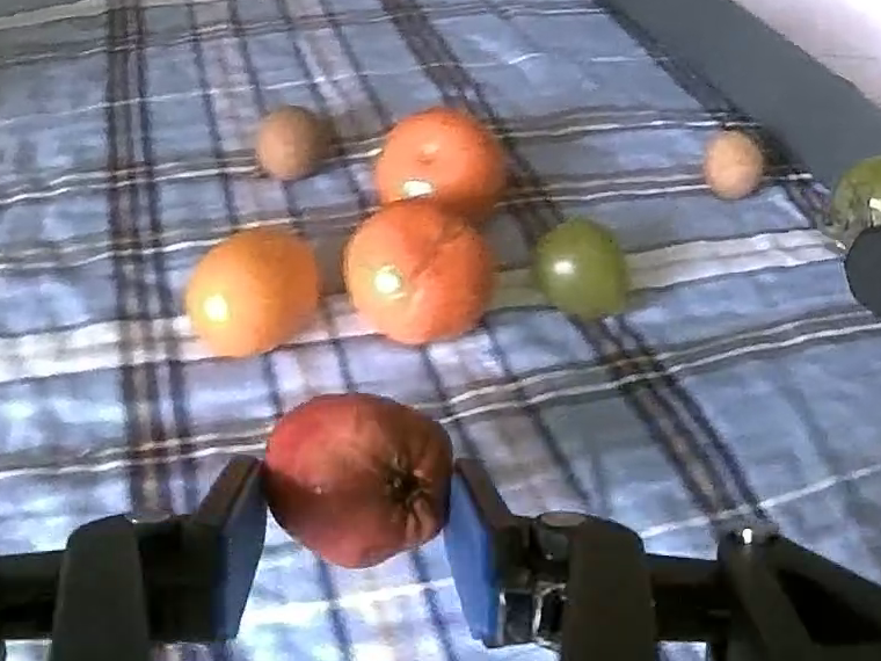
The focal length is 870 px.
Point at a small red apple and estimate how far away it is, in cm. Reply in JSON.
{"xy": [355, 467], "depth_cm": 13.8}
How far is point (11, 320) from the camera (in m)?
0.242
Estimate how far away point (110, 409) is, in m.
0.220
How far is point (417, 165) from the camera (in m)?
0.254
